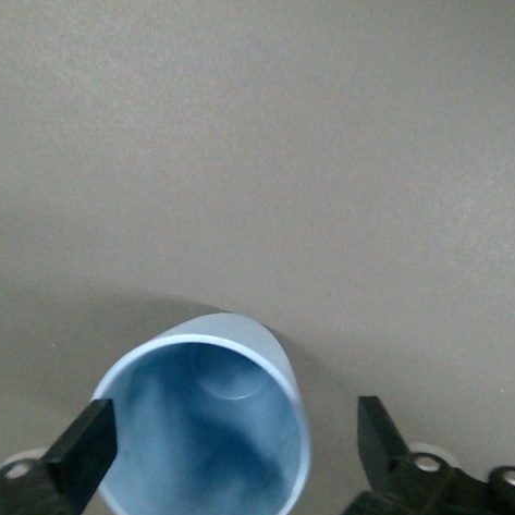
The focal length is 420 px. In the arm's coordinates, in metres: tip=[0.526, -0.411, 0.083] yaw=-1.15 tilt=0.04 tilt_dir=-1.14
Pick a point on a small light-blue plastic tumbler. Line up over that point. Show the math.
Small light-blue plastic tumbler: at (205, 430)
Spot straight below the gripper: (241, 360)
Error right in the picture ≈ -0.019 m
Error up in the picture ≈ -0.025 m
Picture right, in the arm's axes = (cos(yaw), sin(yaw)) = (cos(-1.15), sin(-1.15)) = (0.408, -0.913)
Picture up, in the arm's axes = (-sin(yaw), cos(yaw)) = (0.913, 0.408)
Move = error right × picture right + error up × picture up = -0.019 × (0.408, -0.913) + (-0.025) × (0.913, 0.408) = (-0.031, 0.007) m
Target = tip + move = (0.526, -0.411) + (-0.031, 0.007) = (0.495, -0.404) m
Distance to move = √((-0.031)² + 0.007²) = 0.032 m
Lined up already (within 0.02 m)? 0.032 ≥ 0.02, so no
